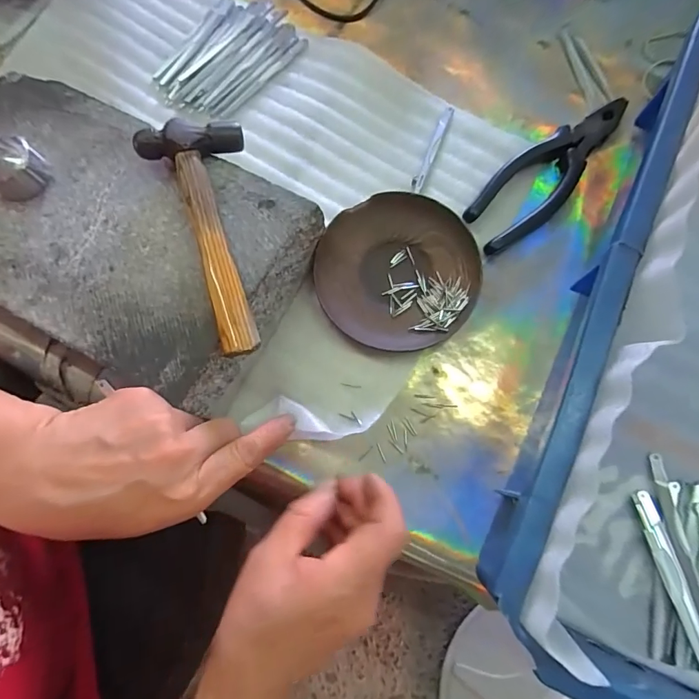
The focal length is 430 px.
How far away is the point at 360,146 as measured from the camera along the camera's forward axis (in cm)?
34.6

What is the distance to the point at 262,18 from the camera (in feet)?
1.205

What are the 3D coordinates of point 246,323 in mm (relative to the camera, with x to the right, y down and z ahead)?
(-58, -15, 242)

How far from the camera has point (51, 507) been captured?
8.02 inches

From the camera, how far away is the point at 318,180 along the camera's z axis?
0.337 m

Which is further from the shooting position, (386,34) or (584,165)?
(386,34)

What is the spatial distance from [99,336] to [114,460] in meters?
0.084

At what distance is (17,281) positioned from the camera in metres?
0.268

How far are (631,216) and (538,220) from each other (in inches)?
3.49

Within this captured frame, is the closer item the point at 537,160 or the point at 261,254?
the point at 261,254

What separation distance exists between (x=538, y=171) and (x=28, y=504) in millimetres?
391

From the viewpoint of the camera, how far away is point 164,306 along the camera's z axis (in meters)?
0.259

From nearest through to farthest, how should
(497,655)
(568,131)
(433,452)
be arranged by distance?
(433,452) < (568,131) < (497,655)

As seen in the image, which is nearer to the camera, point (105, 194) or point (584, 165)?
point (105, 194)

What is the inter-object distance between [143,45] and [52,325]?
10.81 inches

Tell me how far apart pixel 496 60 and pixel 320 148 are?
0.563 ft

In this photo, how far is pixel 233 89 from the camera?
0.360 meters

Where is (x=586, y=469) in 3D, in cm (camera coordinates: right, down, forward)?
(10.9, 5.5, 19.7)

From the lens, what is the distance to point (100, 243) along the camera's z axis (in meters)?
0.271

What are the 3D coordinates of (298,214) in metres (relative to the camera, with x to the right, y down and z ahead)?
(-0.032, -0.085, 0.270)

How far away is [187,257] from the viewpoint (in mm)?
264

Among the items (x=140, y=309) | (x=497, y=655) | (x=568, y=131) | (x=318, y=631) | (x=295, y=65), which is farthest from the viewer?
(x=497, y=655)

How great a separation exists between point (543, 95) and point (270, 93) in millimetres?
225
